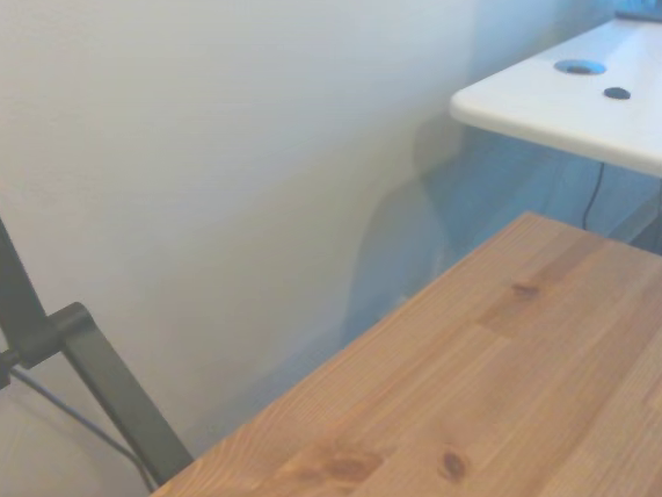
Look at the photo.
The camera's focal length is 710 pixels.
Compare the white desk @ (604, 94) with the table @ (499, 420): which one is closer to the camera?
Answer:
The table.
Compare the surface at (625, 380) with the surface at (653, 35): which one is closer to the camera?
Answer:
The surface at (625, 380).
Compare the surface at (326, 114) with the surface at (395, 367): which one is closer to the camera?
Answer:
The surface at (395, 367).
Compare the surface at (4, 112) with the surface at (488, 29): which one is closer to the camera?
Answer:
The surface at (4, 112).
